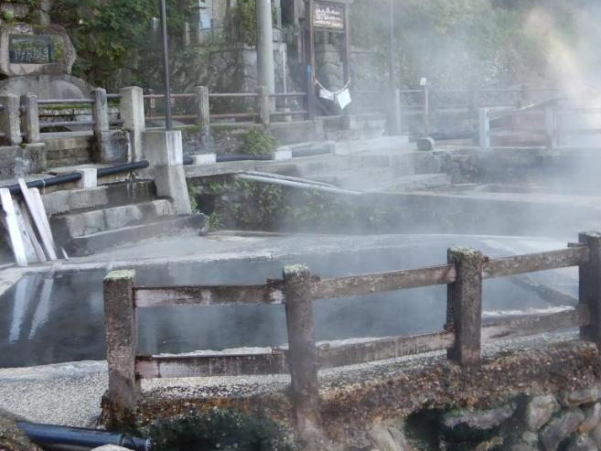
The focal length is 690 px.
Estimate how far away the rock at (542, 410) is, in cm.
562.1
